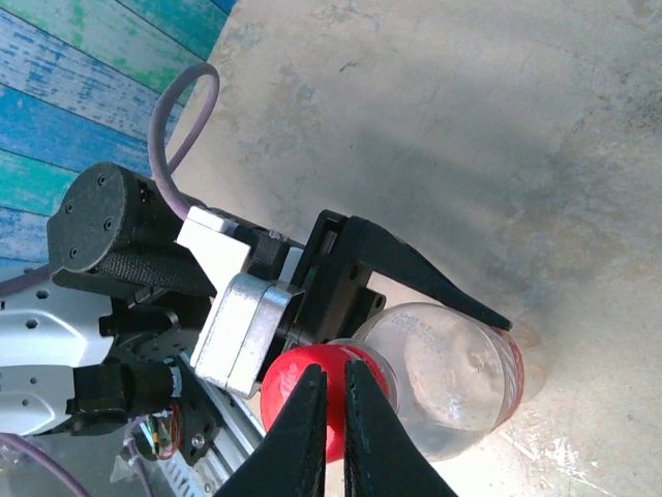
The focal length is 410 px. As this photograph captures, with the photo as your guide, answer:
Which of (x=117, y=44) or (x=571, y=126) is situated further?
(x=117, y=44)

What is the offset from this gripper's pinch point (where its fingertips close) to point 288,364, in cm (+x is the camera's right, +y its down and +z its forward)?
(-1.2, -0.3, 0.6)

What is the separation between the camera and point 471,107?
0.353 m

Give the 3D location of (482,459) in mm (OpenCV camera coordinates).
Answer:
(113, 159, 300)

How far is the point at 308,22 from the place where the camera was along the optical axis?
1.591 ft

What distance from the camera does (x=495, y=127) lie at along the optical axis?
0.337 meters

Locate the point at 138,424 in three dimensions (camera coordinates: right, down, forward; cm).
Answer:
(-25.6, 23.6, 53.4)

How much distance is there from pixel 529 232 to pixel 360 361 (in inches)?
10.42

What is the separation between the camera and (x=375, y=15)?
1.410 ft

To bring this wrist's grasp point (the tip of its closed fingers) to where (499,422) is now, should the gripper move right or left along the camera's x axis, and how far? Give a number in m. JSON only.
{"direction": "right", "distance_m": 0.070}

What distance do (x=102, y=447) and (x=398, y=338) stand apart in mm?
586

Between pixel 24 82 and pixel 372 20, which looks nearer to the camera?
pixel 372 20

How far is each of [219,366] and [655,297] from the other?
27.6 cm

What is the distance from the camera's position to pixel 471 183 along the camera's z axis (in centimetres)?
34.1

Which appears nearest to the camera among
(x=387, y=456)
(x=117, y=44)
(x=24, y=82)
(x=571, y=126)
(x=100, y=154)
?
(x=387, y=456)

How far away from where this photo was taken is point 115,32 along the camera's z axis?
1.802 feet

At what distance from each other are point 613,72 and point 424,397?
28.9 centimetres

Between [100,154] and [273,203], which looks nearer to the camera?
[273,203]

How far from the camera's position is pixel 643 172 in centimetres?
27.5

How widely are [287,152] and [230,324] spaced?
1.150 feet

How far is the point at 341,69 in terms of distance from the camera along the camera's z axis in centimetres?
44.2

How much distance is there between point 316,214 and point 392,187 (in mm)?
89

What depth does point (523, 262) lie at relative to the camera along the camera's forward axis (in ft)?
1.009

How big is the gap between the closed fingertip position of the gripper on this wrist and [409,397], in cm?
6.9

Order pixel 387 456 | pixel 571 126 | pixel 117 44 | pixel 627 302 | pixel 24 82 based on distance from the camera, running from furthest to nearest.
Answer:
pixel 117 44 → pixel 24 82 → pixel 571 126 → pixel 627 302 → pixel 387 456

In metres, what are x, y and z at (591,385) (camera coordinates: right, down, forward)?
(0.176, 0.094, 0.271)

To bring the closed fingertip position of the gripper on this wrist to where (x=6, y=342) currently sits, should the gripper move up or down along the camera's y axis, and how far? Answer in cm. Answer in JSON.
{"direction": "down", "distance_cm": 2.3}
